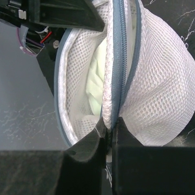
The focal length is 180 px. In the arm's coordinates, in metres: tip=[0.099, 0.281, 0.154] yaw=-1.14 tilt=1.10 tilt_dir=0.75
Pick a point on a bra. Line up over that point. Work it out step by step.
Bra: at (95, 79)
Going straight down, the gripper lands at: (162, 120)
Error right in the image ≈ -0.034 m
Error up in the image ≈ 0.044 m
Image right, in the arm's axes = (cos(yaw), sin(yaw)) = (cos(-1.14), sin(-1.14)) = (0.418, -0.909)
Image up, in the arm's axes = (-sin(yaw), cos(yaw)) = (0.909, 0.418)
Move = error right × image right + error up × image up = -0.034 × (0.418, -0.909) + 0.044 × (0.909, 0.418) = (0.026, 0.049) m
New position = tip + move = (0.099, 0.281) + (0.026, 0.049) = (0.125, 0.330) m
Length of the move = √(0.026² + 0.049²) = 0.055 m
Lined up before moving (within 0.02 m)? 0.055 ≥ 0.02, so no
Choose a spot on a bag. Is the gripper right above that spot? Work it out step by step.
Bag: at (159, 85)
Going straight down, the gripper lands at: (162, 120)
Error right in the image ≈ 0.038 m
Error up in the image ≈ 0.029 m
Image right, in the arm's axes = (cos(yaw), sin(yaw)) = (cos(-1.14), sin(-1.14)) = (0.418, -0.909)
Image up, in the arm's axes = (-sin(yaw), cos(yaw)) = (0.909, 0.418)
Move = error right × image right + error up × image up = 0.038 × (0.418, -0.909) + 0.029 × (0.909, 0.418) = (0.042, -0.022) m
New position = tip + move = (0.099, 0.281) + (0.042, -0.022) = (0.141, 0.259) m
Length of the move = √(0.042² + (-0.022)²) = 0.047 m
Lined up (within 0.02 m)? 0.047 ≥ 0.02, so no
